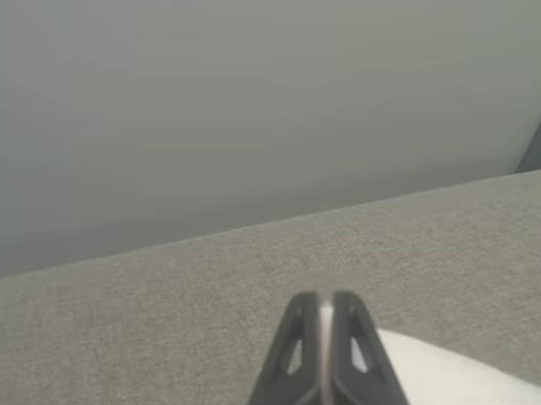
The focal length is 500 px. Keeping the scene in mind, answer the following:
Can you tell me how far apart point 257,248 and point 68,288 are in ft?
0.242

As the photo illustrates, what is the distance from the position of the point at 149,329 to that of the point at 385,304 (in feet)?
0.289

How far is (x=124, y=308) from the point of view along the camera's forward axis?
186mm

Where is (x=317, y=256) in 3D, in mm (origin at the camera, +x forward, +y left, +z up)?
(212, -21, -23)

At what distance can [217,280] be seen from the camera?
0.199 m

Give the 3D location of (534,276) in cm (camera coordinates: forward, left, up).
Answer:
(20.7, -11.7, -3.2)

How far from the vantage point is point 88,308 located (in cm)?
18.6

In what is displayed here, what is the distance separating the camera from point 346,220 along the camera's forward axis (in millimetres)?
236

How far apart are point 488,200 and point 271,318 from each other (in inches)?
5.69

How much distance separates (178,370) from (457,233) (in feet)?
0.466

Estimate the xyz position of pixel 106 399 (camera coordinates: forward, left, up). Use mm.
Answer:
(155, 50, -61)

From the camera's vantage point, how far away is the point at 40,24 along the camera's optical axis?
34.1cm

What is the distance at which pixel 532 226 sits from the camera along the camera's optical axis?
23.8 cm

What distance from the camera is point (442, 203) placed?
0.830ft

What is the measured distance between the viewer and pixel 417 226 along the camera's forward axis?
234 millimetres

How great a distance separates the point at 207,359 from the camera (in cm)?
16.7
